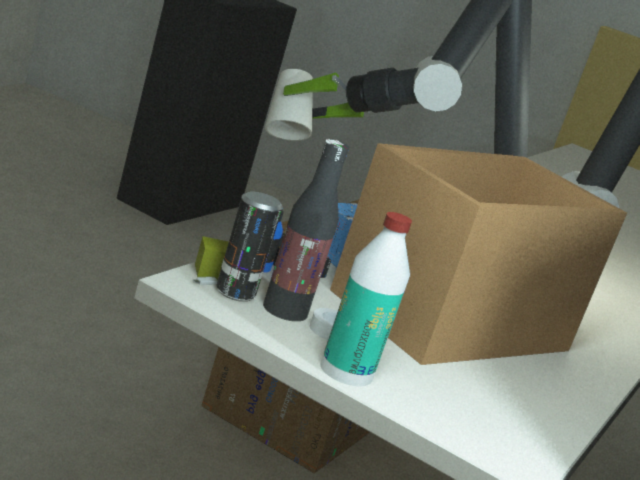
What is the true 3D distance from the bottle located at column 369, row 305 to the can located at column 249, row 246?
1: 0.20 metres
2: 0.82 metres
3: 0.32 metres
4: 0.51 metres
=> 1: 0.20 metres
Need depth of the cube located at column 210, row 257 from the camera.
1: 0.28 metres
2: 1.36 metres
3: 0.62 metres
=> 2: 1.36 metres
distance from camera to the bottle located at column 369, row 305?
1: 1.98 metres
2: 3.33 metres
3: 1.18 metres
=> 3: 1.18 metres
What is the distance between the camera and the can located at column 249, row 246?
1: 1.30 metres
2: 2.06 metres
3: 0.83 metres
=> 1: 1.30 metres
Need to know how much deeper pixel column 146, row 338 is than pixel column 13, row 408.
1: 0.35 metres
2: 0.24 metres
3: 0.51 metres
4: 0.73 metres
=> 3: 0.51 metres
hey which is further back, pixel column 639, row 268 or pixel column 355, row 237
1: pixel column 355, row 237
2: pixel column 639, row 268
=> 2: pixel column 639, row 268
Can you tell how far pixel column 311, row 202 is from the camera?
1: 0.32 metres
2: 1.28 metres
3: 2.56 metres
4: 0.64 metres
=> 2: 1.28 metres
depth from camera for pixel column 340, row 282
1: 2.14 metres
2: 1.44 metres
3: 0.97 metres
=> 2: 1.44 metres
